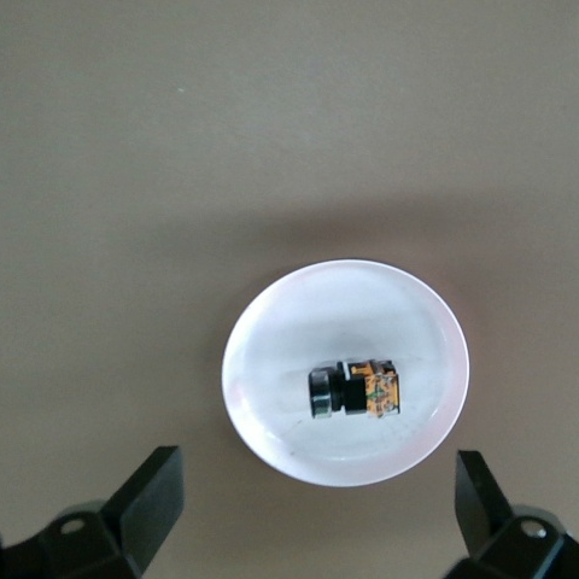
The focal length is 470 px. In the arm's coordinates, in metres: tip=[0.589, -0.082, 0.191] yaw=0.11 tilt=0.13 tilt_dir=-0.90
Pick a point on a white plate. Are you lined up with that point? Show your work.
White plate: at (344, 310)
Where the gripper would land: (319, 314)
Error right in the picture ≈ 0.019 m
Error up in the picture ≈ 0.002 m
Picture right, in the arm's axes = (cos(yaw), sin(yaw)) = (cos(0.11), sin(0.11)) = (0.994, 0.110)
Picture up, in the arm's axes = (-sin(yaw), cos(yaw)) = (-0.110, 0.994)
Move = error right × picture right + error up × picture up = 0.019 × (0.994, 0.110) + 0.002 × (-0.110, 0.994) = (0.019, 0.004) m
Goal = tip + move = (0.589, -0.082) + (0.019, 0.004) = (0.608, -0.078) m
Length of the move = √(0.019² + 0.004²) = 0.019 m
Lined up (within 0.02 m)? 0.019 < 0.02, so yes
